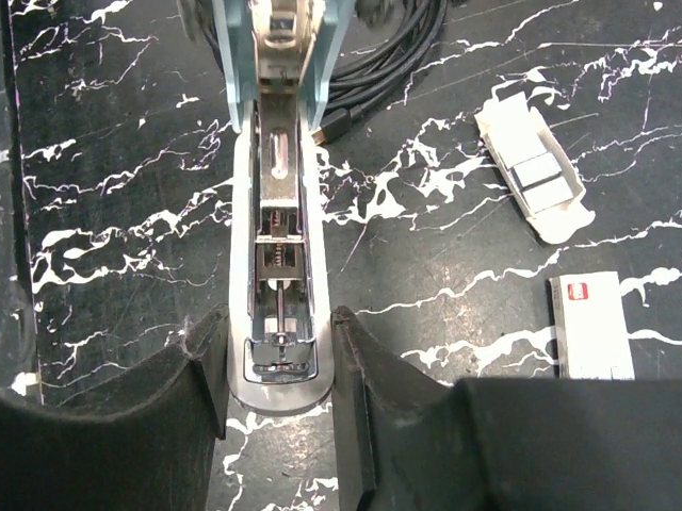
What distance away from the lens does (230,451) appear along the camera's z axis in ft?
0.852

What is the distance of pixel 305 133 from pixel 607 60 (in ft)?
0.722

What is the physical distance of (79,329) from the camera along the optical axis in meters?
0.286

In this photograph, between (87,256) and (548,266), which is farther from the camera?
(87,256)

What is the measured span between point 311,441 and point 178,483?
0.189m

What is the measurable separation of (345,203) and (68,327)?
19.7 cm

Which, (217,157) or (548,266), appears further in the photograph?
(217,157)

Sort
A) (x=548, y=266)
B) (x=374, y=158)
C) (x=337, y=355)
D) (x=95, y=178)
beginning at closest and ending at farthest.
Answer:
(x=337, y=355) → (x=548, y=266) → (x=374, y=158) → (x=95, y=178)

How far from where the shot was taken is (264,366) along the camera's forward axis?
4.64 inches

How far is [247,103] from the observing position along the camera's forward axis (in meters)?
0.137

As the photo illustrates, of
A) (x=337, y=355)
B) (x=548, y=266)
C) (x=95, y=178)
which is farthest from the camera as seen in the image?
(x=95, y=178)

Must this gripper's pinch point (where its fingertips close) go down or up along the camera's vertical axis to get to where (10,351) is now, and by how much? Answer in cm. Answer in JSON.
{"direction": "down", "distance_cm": 4.6}

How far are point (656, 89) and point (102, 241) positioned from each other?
340 millimetres

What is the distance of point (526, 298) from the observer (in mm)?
253

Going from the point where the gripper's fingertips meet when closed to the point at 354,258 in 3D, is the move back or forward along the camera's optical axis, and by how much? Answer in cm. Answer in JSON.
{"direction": "forward", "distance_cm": 12.2}

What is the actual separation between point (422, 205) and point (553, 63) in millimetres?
111

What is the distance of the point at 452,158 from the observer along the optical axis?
0.272 metres

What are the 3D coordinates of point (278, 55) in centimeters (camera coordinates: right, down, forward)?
(-1.8, -5.8, 13.3)

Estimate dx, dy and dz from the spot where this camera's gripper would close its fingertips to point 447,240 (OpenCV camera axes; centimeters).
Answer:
(7.8, -2.8, 11.6)

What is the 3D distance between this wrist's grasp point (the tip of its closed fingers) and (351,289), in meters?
0.121

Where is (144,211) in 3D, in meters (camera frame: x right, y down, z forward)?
(-0.129, -0.029, 0.294)

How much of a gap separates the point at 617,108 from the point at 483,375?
0.537 feet

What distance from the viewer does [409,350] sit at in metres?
0.257

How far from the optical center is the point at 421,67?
28.4 centimetres

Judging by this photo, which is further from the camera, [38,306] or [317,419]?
[38,306]

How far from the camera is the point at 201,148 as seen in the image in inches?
11.63

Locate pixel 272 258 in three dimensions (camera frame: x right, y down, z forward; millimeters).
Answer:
(-19, 1, 126)
